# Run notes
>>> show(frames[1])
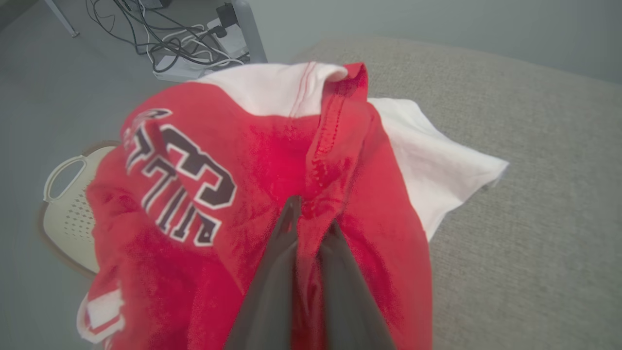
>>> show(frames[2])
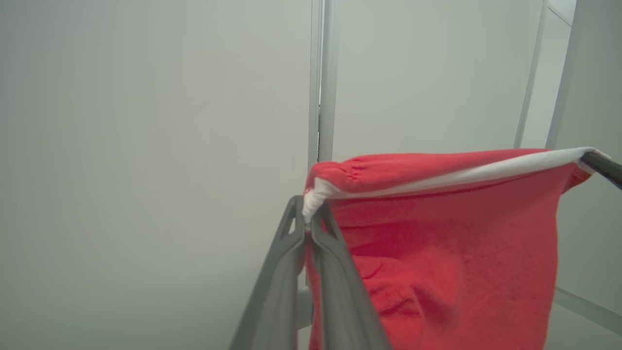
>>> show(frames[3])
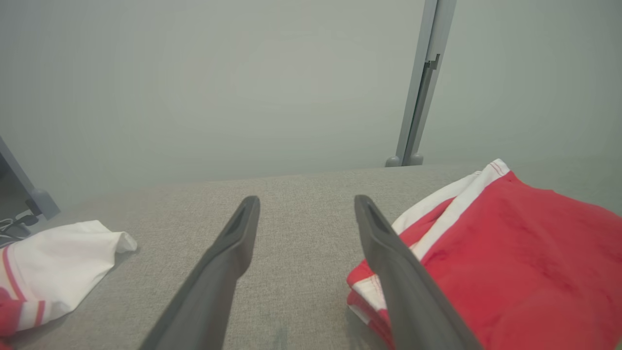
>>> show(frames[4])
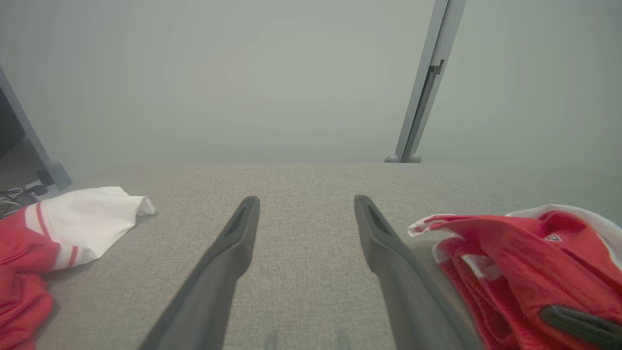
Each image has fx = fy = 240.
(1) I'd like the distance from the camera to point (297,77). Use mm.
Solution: Roughly 571 mm.
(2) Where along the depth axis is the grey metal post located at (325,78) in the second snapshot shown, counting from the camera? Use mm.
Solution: Roughly 601 mm from the viewpoint.
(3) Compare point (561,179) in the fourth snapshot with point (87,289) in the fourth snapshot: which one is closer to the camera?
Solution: Point (87,289) in the fourth snapshot, by the look of it.
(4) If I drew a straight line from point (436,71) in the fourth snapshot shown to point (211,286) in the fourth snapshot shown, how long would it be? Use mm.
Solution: 716 mm
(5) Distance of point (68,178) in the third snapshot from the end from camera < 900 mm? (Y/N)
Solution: Y
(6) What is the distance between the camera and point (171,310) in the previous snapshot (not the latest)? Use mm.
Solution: Roughly 57 mm.
